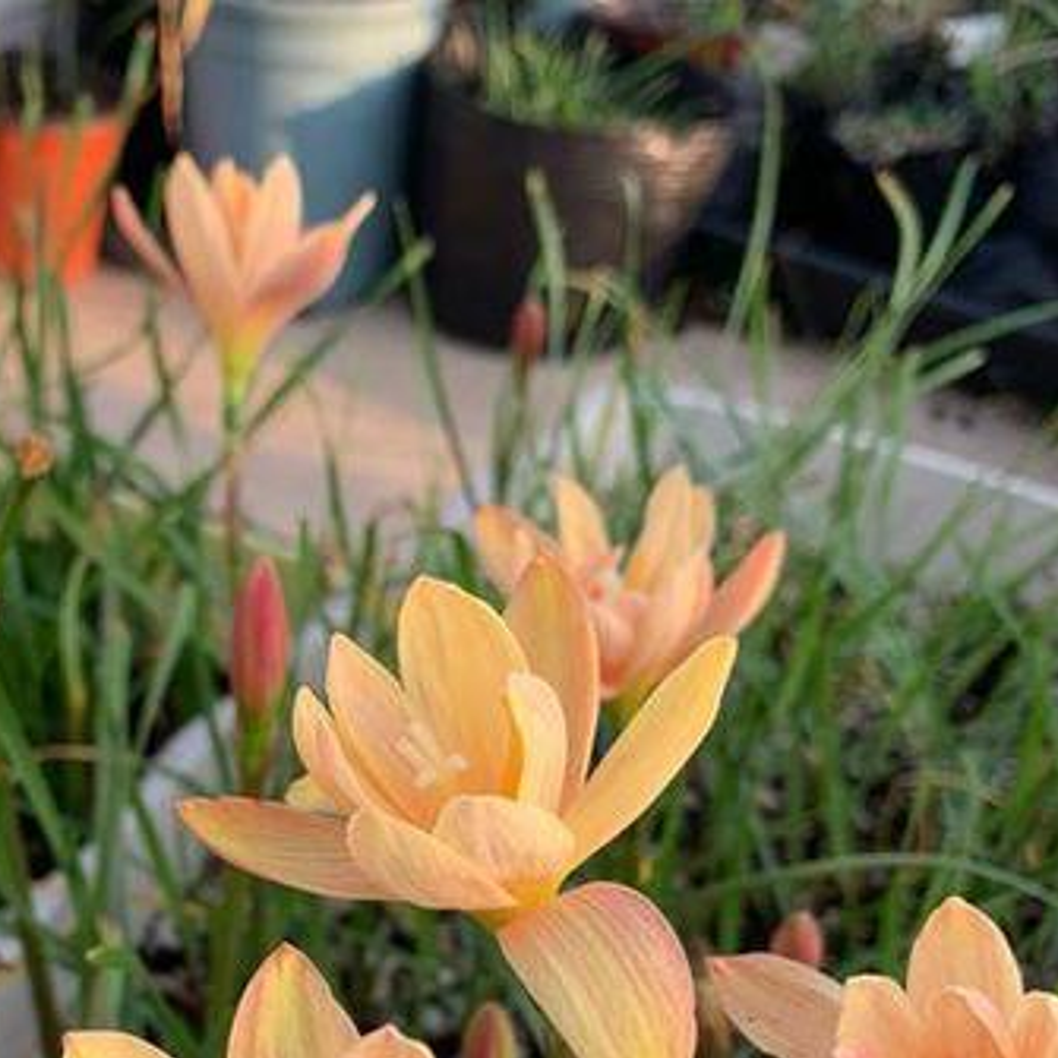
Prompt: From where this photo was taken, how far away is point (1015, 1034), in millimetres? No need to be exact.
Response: 431 mm.

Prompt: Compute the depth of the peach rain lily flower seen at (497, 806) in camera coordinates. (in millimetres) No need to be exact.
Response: 433 mm.

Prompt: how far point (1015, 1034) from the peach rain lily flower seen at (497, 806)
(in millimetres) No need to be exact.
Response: 75 mm.

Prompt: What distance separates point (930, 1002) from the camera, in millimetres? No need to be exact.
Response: 434 mm.

